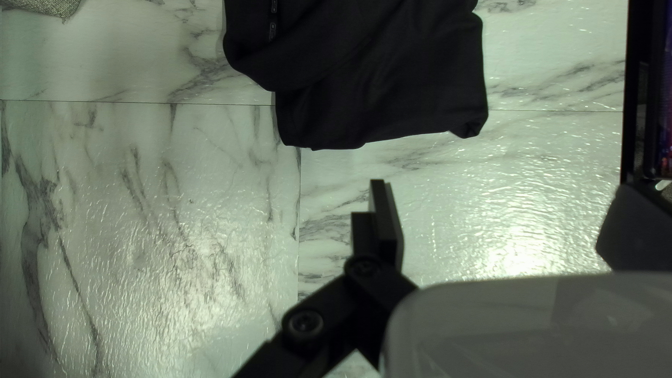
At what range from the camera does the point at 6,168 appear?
0.385m

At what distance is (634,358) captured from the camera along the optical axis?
6.1 cm

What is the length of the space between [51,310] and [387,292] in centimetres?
43.5

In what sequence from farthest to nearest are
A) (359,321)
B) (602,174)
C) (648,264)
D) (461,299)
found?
(602,174) → (648,264) → (359,321) → (461,299)

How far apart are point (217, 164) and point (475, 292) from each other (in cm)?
34.2

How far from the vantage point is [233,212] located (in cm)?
37.9

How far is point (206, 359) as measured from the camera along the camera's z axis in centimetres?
38.4

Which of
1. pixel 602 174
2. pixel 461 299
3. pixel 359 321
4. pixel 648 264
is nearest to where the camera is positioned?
pixel 461 299

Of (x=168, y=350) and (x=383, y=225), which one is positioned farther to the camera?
(x=168, y=350)

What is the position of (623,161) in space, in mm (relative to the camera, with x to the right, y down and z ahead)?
(277, -36, 364)

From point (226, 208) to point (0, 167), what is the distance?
0.238 metres

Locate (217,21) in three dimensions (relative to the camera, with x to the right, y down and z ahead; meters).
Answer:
(-0.119, -0.175, 0.374)

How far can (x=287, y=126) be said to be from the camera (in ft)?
1.204

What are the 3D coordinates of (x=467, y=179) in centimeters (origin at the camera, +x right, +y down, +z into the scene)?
(12.8, -1.9, 37.1)

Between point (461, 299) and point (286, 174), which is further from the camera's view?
point (286, 174)

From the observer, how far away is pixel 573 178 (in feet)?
1.203

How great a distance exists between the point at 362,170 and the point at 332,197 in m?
0.040

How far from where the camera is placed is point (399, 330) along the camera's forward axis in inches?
2.79

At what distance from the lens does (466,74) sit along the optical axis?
35.4cm

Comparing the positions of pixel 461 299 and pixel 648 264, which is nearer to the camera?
pixel 461 299

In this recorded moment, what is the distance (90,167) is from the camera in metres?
0.382

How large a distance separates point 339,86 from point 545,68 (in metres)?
0.200

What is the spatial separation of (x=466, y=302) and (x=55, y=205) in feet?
1.450
